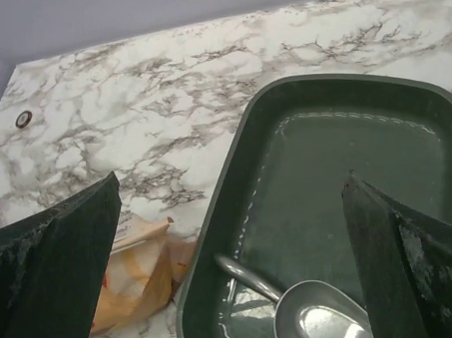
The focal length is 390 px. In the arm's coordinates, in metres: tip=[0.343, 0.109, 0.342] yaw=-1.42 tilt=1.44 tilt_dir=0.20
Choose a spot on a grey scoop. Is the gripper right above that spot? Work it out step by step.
Grey scoop: pixel (321, 327)
Spot straight below the gripper: (359, 307)
Gap right in the picture ≈ -0.041 m
Gap up in the picture ≈ -0.017 m
Picture right, in the arm's axes = (cos(yaw), sin(yaw)) = (cos(-1.42), sin(-1.42)) = (0.150, -0.989)
Picture up, in the arm's axes = (-sin(yaw), cos(yaw)) = (0.989, 0.150)
Move = gap right * picture right + gap up * picture up = -0.041 * (0.150, -0.989) + (-0.017) * (0.989, 0.150) = (-0.023, 0.038) m
New position = tip + move = (0.343, 0.109) + (-0.023, 0.038) = (0.320, 0.147) m
Length of the move = sqrt((-0.023)^2 + 0.038^2) = 0.044 m
Lined up (within 0.02 m)? 0.044 >= 0.02, so no
